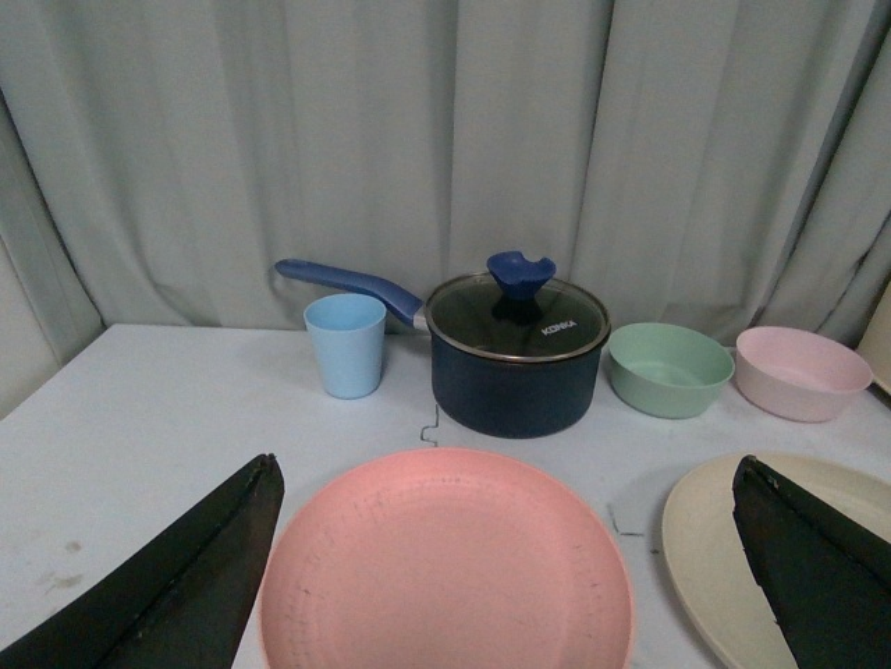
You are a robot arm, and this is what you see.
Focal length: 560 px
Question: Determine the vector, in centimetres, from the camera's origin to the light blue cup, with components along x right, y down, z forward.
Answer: (-9.0, -0.4, 50.1)

